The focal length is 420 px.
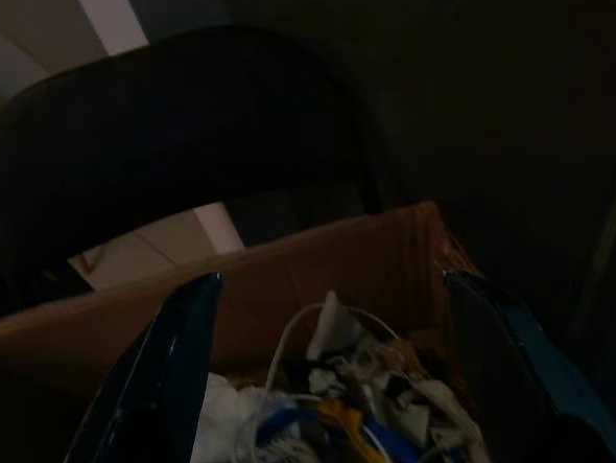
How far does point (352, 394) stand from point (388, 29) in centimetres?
32.5

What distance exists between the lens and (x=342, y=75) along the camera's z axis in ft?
1.50

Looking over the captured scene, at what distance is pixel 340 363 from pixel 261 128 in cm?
25.1

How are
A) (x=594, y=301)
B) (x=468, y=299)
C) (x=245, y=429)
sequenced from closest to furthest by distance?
1. (x=468, y=299)
2. (x=245, y=429)
3. (x=594, y=301)

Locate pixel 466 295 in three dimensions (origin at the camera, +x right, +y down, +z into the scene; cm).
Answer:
(3.6, 1.5, 9.9)

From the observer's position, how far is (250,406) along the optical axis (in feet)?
1.15

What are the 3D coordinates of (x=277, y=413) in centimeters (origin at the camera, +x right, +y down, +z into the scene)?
(-2.5, 14.6, 34.5)

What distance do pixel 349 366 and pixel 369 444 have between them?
0.08 meters

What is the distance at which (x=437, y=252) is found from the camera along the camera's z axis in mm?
368

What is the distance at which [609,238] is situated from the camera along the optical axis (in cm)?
37.9

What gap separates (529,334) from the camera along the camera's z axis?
7.7 centimetres

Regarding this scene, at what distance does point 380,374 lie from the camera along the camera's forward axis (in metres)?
0.41

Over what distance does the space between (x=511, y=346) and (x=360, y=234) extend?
30.4cm

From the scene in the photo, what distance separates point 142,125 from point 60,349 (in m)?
0.24

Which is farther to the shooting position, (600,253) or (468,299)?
(600,253)

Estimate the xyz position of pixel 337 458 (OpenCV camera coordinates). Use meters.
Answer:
(0.022, 0.166, 0.315)

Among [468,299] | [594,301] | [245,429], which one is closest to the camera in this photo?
[468,299]

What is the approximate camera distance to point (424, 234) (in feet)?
1.25

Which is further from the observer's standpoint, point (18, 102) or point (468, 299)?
point (18, 102)

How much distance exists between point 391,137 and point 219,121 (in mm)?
188

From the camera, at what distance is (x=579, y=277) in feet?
1.40

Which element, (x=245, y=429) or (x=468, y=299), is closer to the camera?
(x=468, y=299)

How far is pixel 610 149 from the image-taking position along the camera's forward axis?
328 millimetres
